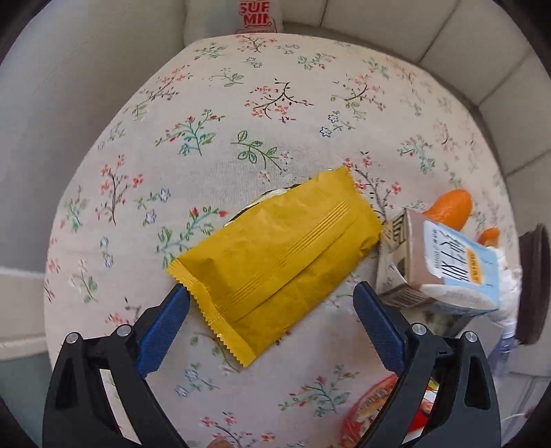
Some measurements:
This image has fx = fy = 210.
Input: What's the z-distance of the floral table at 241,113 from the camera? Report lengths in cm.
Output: 15.1 centimeters
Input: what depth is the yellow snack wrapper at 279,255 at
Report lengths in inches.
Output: 4.5 inches
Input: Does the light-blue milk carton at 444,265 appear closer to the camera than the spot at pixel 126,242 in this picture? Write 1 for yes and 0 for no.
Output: 1
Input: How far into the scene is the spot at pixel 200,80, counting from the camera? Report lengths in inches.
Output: 6.3 inches
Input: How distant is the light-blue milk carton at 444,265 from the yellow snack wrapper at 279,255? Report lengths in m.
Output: 0.099 meters
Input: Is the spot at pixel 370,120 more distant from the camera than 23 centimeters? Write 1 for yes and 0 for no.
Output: 0
